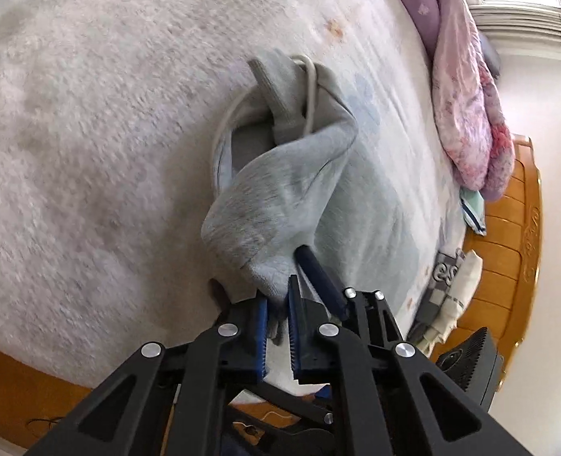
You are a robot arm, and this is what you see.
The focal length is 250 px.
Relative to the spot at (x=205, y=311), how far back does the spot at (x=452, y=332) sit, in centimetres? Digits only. 79
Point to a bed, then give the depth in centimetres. (x=75, y=141), 11cm
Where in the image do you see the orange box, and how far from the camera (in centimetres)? No orange box visible
